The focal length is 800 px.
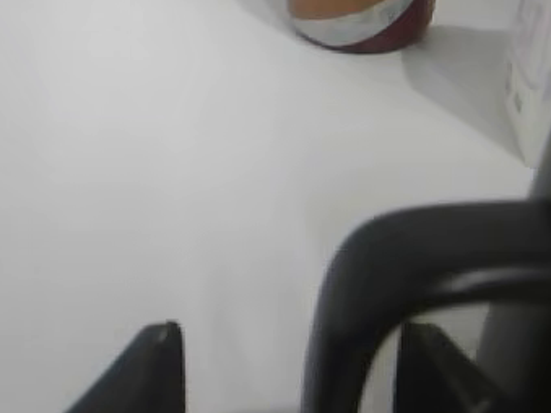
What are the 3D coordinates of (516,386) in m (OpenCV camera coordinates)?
(0.034, 0.025, 0.114)

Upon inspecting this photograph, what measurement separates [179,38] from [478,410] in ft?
0.77

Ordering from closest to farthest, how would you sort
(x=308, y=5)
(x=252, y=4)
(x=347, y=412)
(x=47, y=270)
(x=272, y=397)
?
(x=347, y=412) < (x=272, y=397) < (x=47, y=270) < (x=308, y=5) < (x=252, y=4)

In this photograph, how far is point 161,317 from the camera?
0.18 metres

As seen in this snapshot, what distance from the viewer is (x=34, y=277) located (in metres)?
0.19

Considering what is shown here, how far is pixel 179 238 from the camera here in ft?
0.67

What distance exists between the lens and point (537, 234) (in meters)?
0.10

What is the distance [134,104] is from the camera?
10.23 inches

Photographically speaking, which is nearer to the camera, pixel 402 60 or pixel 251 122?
pixel 251 122

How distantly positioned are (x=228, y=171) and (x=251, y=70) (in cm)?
6.3

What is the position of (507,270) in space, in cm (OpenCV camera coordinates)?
(2.8, 0.8, 9.7)

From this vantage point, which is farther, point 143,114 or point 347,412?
point 143,114

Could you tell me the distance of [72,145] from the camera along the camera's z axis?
240 millimetres

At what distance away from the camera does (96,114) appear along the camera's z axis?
255 millimetres

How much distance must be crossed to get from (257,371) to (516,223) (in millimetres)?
83

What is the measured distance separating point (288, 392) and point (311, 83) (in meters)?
0.14

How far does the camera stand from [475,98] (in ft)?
0.88

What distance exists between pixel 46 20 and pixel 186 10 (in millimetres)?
55

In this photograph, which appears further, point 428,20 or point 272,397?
point 428,20

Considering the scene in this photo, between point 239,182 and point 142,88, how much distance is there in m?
0.07

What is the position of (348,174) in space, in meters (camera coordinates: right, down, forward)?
(0.021, -0.009, 0.230)

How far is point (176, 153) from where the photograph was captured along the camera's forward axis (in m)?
0.24

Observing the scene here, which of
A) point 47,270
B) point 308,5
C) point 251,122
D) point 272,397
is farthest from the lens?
point 308,5
